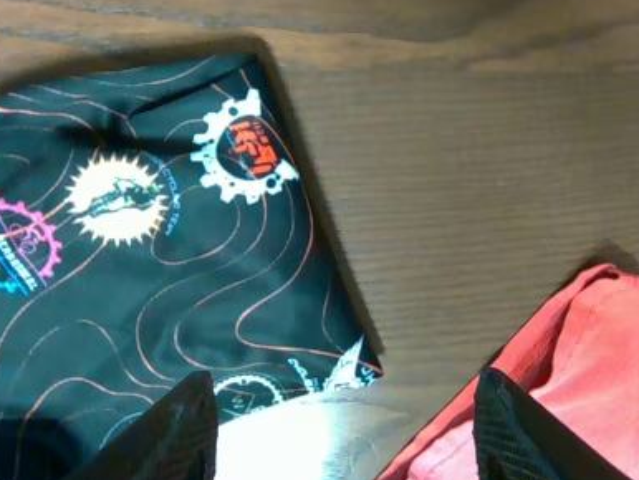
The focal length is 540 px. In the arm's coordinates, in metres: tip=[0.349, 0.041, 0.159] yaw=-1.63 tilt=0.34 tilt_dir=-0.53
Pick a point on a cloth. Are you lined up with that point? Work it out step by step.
Cloth: at (73, 245)
Going straight down, the gripper lands at: (289, 244)
Gap right in the image ≈ -0.098 m
Gap up in the image ≈ 0.001 m
Image right, in the arm's axes = (cos(yaw), sin(yaw)) = (cos(-1.63), sin(-1.63)) = (-0.059, -0.998)
Image up, in the arm's axes = (-sin(yaw), cos(yaw)) = (0.998, -0.059)
Move = gap right · image right + gap up · image up = -0.098 · (-0.059, -0.998) + 0.001 · (0.998, -0.059) = (0.007, 0.098) m
New position = tip + move = (0.349, 0.041) + (0.007, 0.098) = (0.356, 0.139) m
Distance to move = √(0.007² + 0.098²) = 0.098 m
Lined up (within 0.02 m)? 0.098 ≥ 0.02, so no
